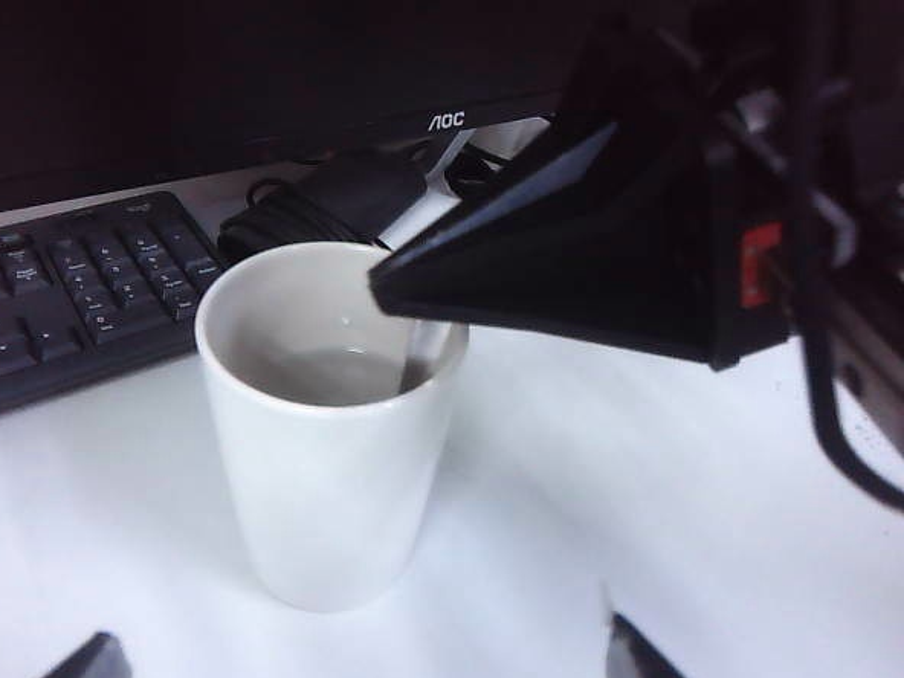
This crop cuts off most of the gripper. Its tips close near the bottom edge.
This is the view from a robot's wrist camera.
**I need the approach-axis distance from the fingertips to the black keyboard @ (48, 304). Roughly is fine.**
242 mm

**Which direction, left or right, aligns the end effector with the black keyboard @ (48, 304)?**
left

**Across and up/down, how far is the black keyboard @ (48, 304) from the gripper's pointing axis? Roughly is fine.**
176 mm left and 56 mm down

